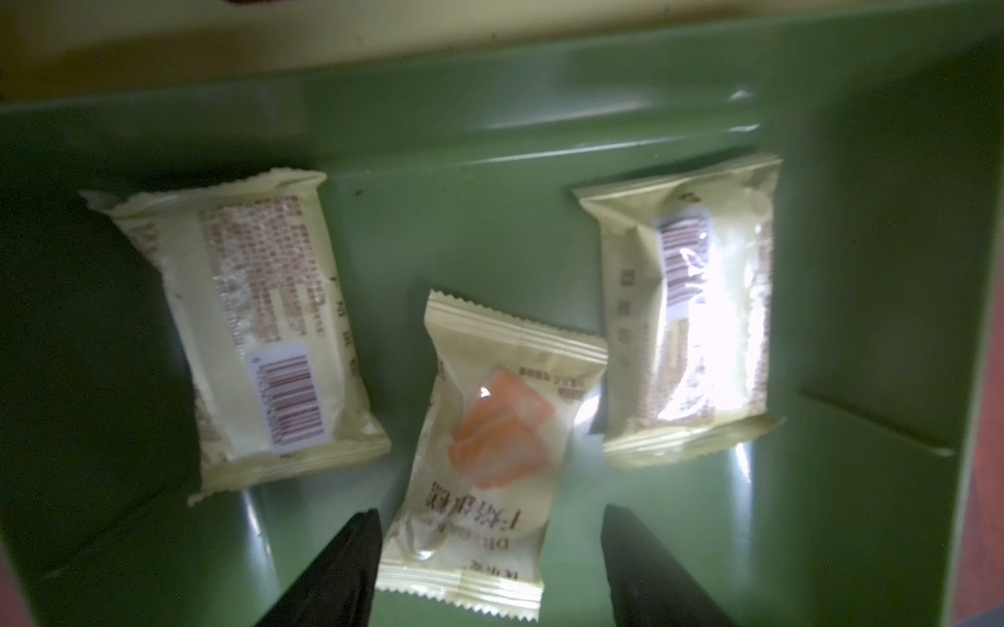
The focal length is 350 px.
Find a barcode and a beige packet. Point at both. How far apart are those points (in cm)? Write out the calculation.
Barcode: pixel (280, 364), depth ≈ 9.5 cm
Beige packet: pixel (235, 242), depth ≈ 9.1 cm
Offset in the image plane ≈ 3.2 cm
Depth offset = 9.5 − 9.1 = 0.4 cm
Total distance = √(offset in the image plane² + depth offset²) = √(3.2² + 0.4²) = 3.2 cm
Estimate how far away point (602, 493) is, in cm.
12.4
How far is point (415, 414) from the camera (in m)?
0.117
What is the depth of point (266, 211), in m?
0.092
